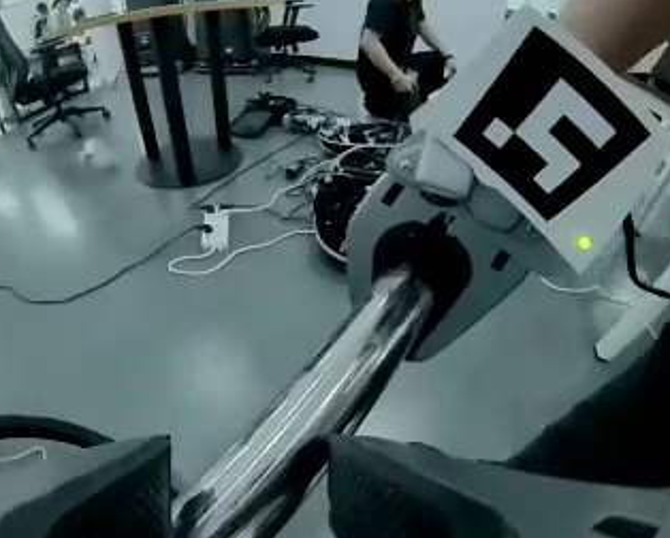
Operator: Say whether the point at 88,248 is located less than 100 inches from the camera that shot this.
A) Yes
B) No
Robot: A
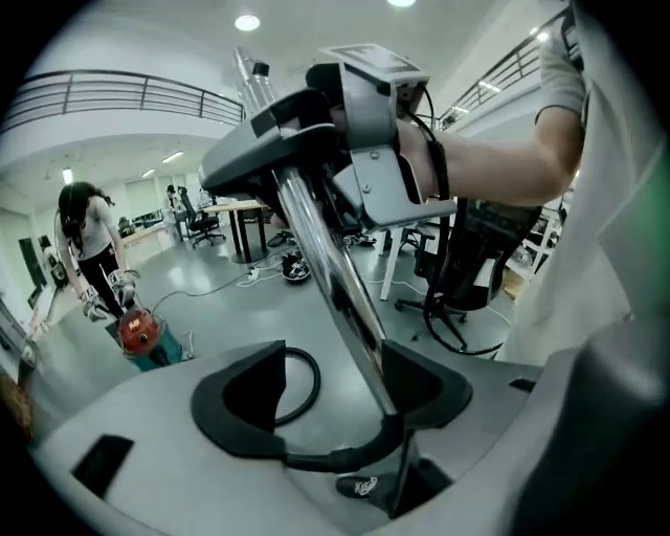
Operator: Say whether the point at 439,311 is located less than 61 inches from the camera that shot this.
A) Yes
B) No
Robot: A
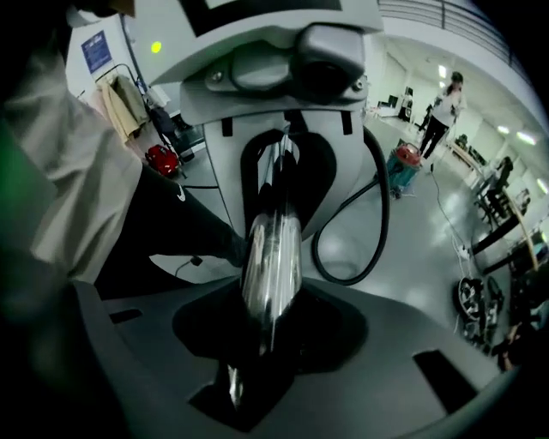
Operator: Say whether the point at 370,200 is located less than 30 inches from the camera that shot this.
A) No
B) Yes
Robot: A
